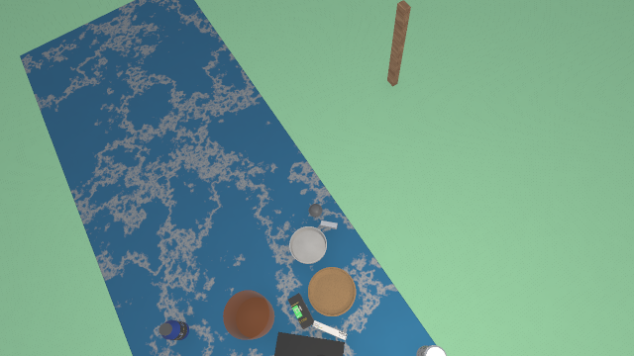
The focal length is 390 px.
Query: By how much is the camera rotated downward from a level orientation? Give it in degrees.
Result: 66
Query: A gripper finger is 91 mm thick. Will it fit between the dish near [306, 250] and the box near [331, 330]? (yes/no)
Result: yes
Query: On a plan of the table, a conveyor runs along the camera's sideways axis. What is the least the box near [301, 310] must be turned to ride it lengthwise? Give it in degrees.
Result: 61
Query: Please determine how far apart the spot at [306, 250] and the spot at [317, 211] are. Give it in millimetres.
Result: 124
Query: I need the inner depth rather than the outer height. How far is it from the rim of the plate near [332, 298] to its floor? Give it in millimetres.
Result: 8
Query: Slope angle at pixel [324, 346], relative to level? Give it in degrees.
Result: 0
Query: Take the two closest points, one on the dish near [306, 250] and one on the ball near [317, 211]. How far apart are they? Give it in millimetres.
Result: 33
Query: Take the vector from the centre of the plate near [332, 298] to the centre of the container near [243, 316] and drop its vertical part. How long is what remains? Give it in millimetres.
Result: 232
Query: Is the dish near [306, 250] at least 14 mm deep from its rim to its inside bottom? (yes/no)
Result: yes
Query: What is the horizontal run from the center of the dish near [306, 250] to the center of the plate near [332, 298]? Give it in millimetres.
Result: 151
